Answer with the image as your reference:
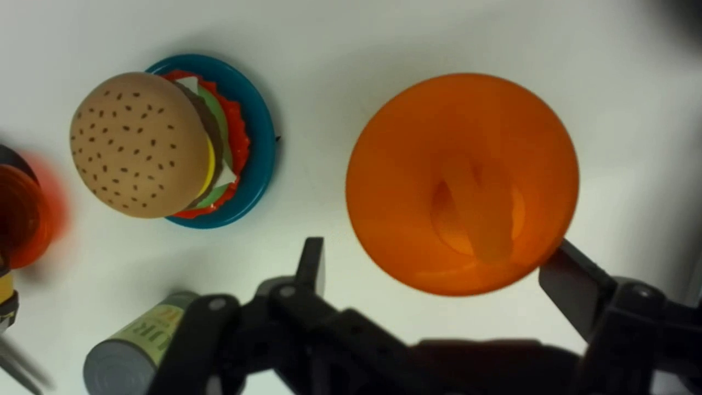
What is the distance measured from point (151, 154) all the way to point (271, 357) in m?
0.109

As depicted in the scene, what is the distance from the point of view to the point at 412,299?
23.6 cm

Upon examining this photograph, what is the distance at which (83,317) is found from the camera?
0.279m

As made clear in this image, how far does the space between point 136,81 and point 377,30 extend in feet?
0.391

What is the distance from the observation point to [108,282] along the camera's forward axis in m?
0.270

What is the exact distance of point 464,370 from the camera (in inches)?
3.39

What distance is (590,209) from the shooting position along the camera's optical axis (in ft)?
0.690

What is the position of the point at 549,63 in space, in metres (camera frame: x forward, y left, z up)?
(0.201, -0.098, 0.067)

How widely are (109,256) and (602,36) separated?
0.312 metres

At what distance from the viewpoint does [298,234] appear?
24.0 centimetres

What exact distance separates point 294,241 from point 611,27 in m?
0.198

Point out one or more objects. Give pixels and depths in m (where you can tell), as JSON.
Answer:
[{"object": "blue saucer", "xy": [262, 146], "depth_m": 0.223}, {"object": "orange cup", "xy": [405, 137]}, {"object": "small can", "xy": [137, 345], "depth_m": 0.203}]

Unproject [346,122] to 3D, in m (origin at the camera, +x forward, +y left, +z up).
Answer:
(0.223, 0.003, 0.042)

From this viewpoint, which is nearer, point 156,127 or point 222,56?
point 156,127

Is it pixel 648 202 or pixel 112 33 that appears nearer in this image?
pixel 648 202

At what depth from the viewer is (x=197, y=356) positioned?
0.089 meters

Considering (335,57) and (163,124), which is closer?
(163,124)

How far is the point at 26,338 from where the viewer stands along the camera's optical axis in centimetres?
29.1
